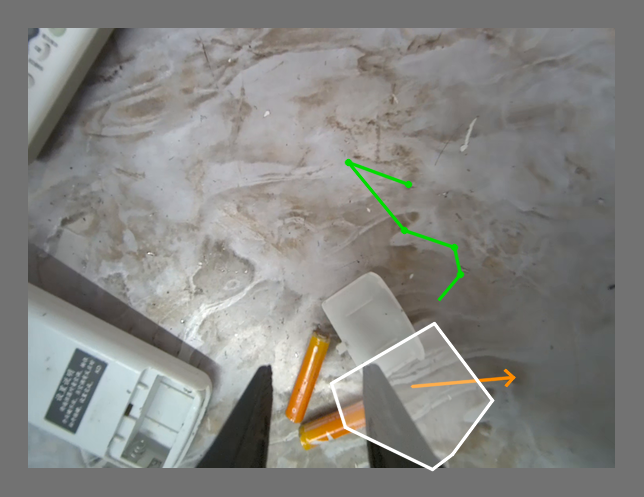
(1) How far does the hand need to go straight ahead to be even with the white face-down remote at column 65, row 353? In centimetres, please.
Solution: 3 centimetres
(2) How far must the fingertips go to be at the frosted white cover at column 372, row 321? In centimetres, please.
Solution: 6 centimetres
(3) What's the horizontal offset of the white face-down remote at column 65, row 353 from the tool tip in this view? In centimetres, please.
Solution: left 13 centimetres
